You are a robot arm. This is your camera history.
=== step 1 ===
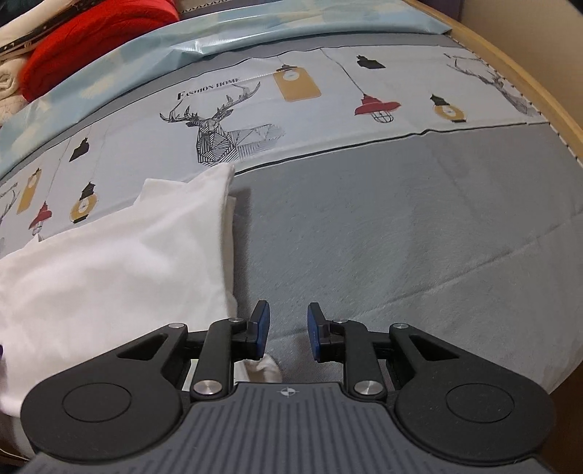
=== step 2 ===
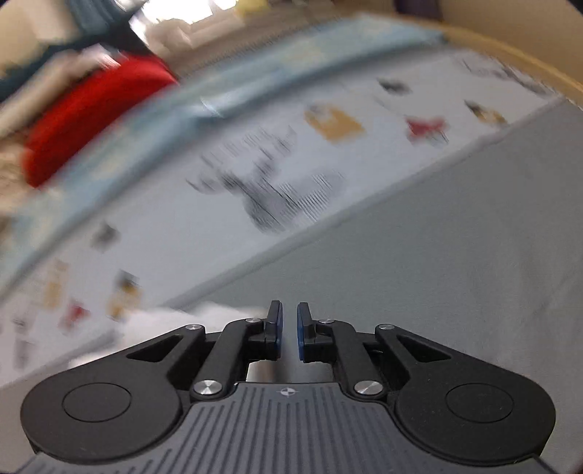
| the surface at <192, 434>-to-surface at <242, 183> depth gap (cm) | 33.9 |
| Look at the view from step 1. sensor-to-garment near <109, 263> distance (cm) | 24.6 |
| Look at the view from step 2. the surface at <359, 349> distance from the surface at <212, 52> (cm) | 131.0 |
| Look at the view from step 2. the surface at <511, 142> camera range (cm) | 27.2 |
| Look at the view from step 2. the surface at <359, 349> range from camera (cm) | 7.7 |
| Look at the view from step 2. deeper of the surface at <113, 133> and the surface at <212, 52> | surface at <212, 52> |
